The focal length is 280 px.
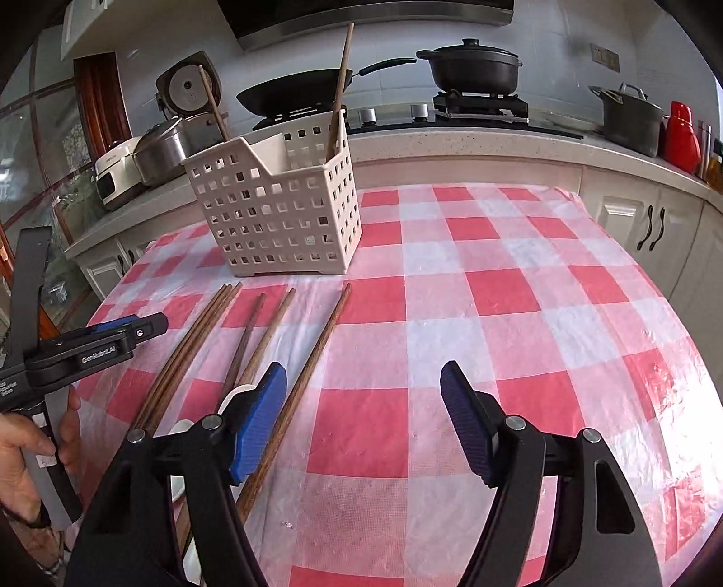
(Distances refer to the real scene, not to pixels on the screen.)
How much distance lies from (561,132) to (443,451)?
59.9 cm

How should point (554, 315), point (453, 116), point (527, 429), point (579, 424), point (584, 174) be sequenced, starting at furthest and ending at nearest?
point (453, 116), point (584, 174), point (554, 315), point (579, 424), point (527, 429)

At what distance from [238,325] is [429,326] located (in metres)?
0.166

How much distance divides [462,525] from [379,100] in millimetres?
1067

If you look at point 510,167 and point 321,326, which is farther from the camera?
point 510,167

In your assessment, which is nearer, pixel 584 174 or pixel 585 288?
pixel 585 288

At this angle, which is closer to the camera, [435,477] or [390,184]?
[435,477]

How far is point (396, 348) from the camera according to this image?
0.634ft

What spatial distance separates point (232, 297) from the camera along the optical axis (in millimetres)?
271

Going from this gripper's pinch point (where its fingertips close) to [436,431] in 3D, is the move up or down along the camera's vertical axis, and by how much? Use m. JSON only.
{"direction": "down", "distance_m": 0.039}

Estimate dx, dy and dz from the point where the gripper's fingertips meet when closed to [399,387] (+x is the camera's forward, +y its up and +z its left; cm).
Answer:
(4.0, -2.0, -2.1)

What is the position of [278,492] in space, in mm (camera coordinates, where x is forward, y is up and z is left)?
(124, -109, 48)

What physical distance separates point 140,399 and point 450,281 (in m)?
0.306

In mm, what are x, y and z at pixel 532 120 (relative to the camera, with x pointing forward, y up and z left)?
(533, 480, -454)

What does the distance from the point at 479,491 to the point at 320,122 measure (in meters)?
0.323

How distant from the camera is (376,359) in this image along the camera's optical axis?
7.41 inches

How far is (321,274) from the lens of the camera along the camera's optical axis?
276 mm

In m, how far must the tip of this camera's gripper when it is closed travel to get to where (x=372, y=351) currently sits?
0.065

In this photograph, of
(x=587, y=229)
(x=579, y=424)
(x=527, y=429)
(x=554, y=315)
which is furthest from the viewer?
(x=587, y=229)

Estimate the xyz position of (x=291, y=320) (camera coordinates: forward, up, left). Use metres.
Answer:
(0.231, -0.019, 0.061)

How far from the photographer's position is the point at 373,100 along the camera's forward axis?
2.619 ft

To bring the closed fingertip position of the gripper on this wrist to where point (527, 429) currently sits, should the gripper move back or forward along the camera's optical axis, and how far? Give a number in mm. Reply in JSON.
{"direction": "back", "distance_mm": 67}

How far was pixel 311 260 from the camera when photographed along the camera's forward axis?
264 mm

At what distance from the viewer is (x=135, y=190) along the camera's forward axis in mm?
693

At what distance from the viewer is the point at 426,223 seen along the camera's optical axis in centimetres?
32.8

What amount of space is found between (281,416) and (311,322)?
0.282 feet

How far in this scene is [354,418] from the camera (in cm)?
15.7
